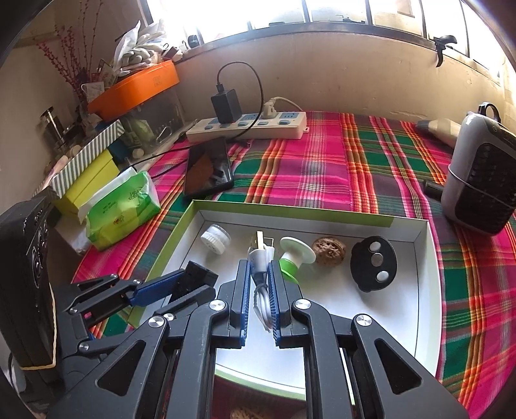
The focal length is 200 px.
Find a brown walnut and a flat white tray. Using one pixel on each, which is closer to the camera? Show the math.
Brown walnut: pixel (330, 251), depth ≈ 14.8 cm
Flat white tray: pixel (419, 290), depth ≈ 12.0 cm
Comparison: 12.0 < 14.8
Closer to the camera: flat white tray
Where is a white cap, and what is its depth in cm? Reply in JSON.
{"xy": [215, 239], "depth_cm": 17.9}
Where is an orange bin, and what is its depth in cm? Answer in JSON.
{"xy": [134, 87], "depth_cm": 30.6}
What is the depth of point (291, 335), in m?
0.066
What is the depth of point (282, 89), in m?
0.403
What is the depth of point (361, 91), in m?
0.337
